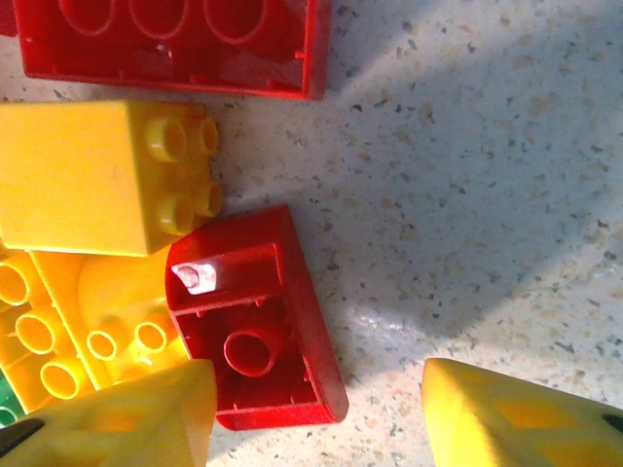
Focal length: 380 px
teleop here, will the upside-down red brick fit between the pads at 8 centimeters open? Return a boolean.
true
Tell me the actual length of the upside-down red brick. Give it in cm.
around 5.8 centimeters
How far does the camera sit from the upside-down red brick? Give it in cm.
around 9.2 centimeters
